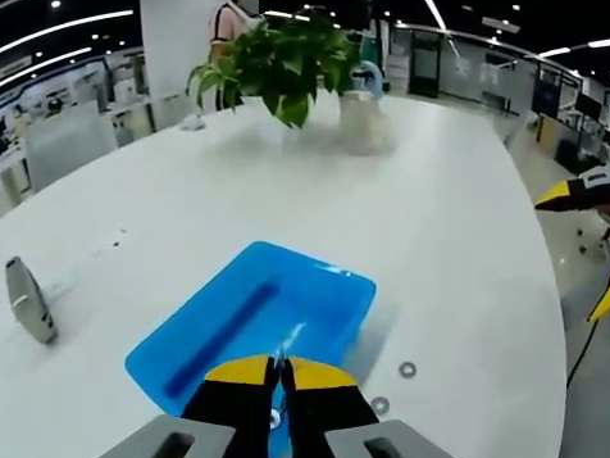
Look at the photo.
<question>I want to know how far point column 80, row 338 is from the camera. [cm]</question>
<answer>20.1</answer>
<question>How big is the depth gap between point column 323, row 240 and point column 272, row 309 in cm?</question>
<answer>9.0</answer>
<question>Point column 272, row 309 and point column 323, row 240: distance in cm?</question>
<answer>12.3</answer>
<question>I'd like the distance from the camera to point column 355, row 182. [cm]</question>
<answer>47.6</answer>
